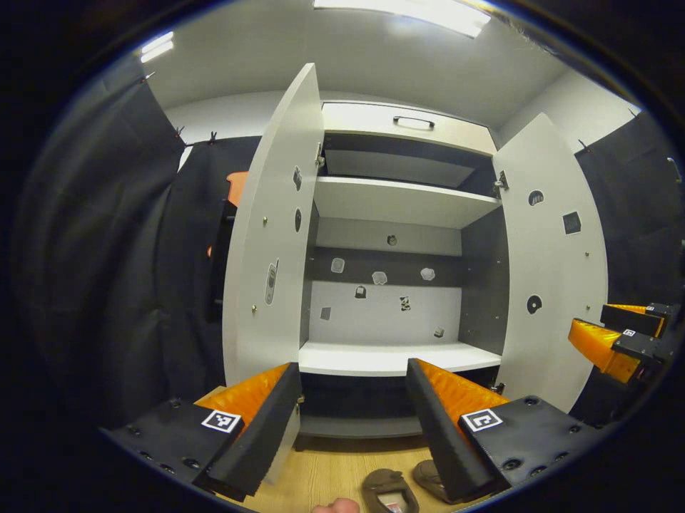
the handle at [412, 119] observed depth ... 50.9 cm.
point-to-point distance the handle at [412, 119]–pixel [528, 167] ... 34.7 cm.
pixel [528, 167] depth value ... 32.8 cm.
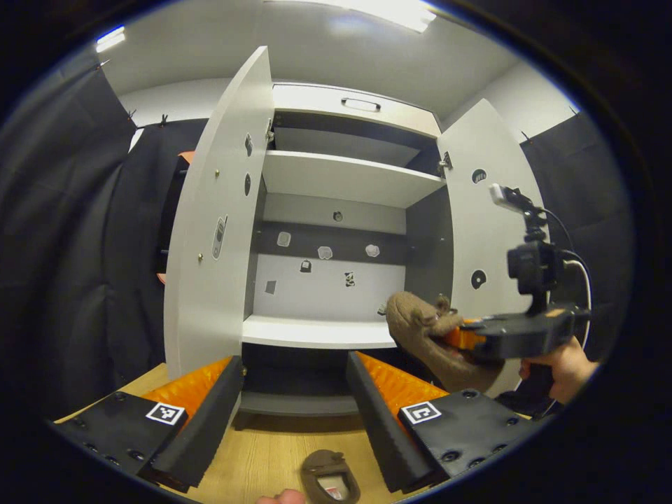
pixel [467, 162] observed depth ... 41.1 cm.
point-to-point distance pixel [169, 299]–pixel [461, 234] ... 53.4 cm.
pixel [173, 359] depth value ... 12.0 cm.
